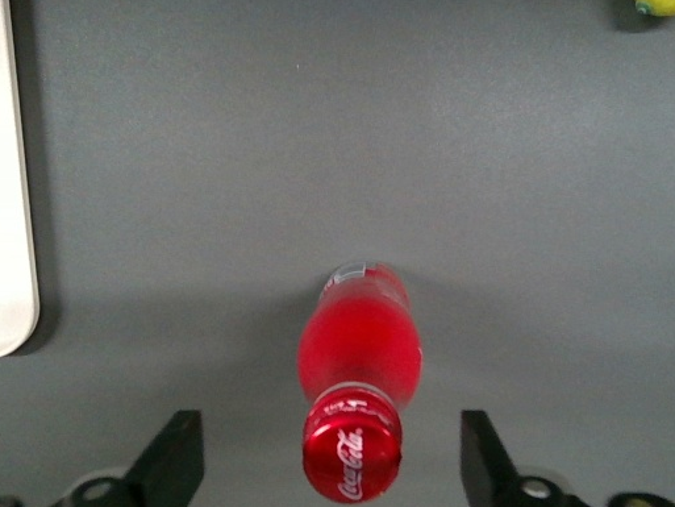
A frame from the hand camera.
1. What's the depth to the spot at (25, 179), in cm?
31.2 centimeters
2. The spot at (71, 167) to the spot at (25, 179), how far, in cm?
2.9 centimeters
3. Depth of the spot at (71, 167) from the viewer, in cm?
31.1 centimeters
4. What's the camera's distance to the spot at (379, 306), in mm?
202 millimeters
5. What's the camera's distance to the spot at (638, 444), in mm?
322 millimeters
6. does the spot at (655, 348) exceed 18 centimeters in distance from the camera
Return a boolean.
true
